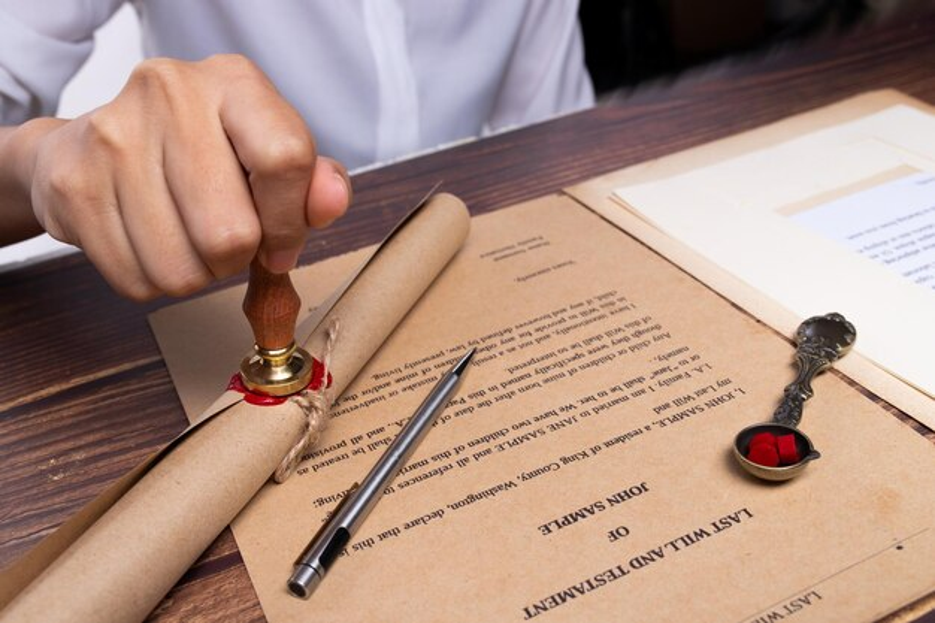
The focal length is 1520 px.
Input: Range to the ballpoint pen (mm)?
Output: About 537 millimetres.
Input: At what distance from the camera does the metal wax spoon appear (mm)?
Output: About 571 millimetres.
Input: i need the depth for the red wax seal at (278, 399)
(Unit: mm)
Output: About 558 millimetres.
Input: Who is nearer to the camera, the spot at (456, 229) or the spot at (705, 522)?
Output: The spot at (705, 522).
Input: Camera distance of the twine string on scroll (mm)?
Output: About 559 millimetres.
